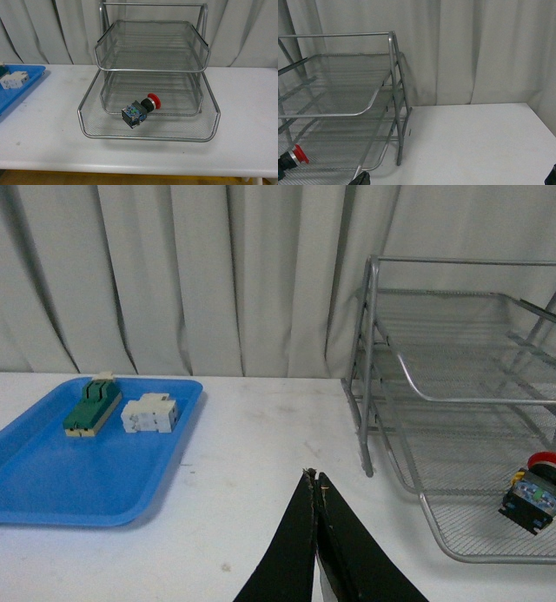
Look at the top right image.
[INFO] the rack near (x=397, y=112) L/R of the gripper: left
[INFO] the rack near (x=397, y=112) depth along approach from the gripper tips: 38.5 cm
